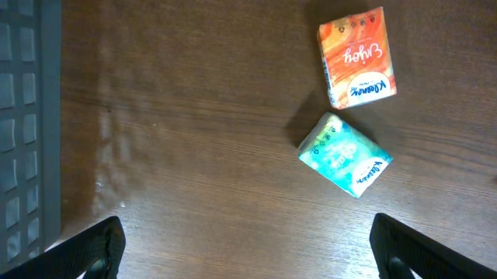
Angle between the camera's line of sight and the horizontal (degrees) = 75 deg
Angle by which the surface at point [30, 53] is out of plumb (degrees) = 12 deg
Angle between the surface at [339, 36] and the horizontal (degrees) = 9 deg
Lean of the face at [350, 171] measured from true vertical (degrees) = 85 deg
